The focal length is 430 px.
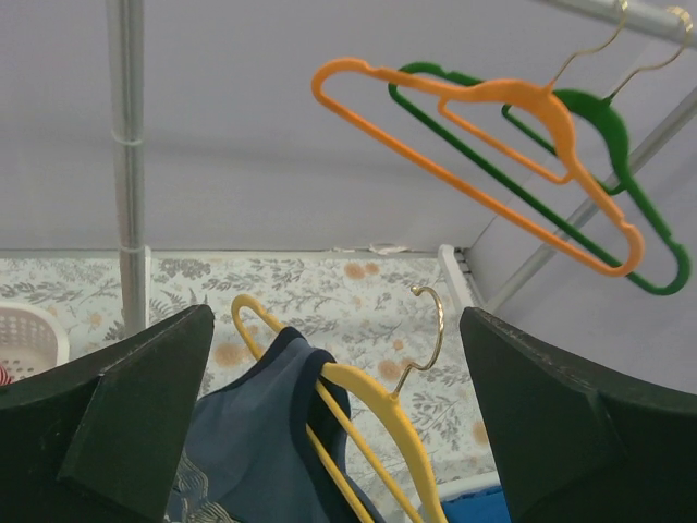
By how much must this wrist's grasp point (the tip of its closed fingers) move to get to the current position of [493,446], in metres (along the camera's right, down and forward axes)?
(0.045, 0.033, -0.029)

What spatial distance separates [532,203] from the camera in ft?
1.673

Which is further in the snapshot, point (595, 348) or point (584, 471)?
point (595, 348)

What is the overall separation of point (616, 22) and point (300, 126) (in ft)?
1.279

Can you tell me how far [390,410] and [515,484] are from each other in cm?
17.2

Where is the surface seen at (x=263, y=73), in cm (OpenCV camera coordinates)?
(-9.6, -24.0, 53.1)

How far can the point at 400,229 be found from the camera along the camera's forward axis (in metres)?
0.863

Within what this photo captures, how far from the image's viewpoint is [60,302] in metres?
0.606

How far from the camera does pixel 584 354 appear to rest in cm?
70.8

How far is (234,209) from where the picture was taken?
0.700m

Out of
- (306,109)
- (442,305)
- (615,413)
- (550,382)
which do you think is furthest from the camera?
(442,305)

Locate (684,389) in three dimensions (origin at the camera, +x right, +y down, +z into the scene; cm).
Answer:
(46.7, 16.8, 57.1)

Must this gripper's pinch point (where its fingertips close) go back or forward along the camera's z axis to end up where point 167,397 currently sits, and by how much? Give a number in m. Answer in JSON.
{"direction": "back", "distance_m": 0.037}

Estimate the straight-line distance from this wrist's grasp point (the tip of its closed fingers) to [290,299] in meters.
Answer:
0.592

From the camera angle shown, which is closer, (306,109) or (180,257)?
(306,109)

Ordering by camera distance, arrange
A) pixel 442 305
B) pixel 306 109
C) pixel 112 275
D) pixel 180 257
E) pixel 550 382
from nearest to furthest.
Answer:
1. pixel 550 382
2. pixel 306 109
3. pixel 112 275
4. pixel 180 257
5. pixel 442 305

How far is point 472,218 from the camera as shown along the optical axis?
0.896 meters

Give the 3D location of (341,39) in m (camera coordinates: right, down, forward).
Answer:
(0.002, -0.277, 0.522)

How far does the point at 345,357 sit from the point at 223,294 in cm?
22.4

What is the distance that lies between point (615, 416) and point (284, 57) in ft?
1.787

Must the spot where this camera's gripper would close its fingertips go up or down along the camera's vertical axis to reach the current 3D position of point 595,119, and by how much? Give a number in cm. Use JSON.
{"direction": "up", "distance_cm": 16.3}

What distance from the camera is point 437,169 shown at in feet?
1.583

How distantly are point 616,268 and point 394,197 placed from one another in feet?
1.288

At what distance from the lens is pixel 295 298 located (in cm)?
73.8

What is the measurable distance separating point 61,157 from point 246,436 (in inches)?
17.41

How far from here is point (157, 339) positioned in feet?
0.356

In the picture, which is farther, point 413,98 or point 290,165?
point 290,165
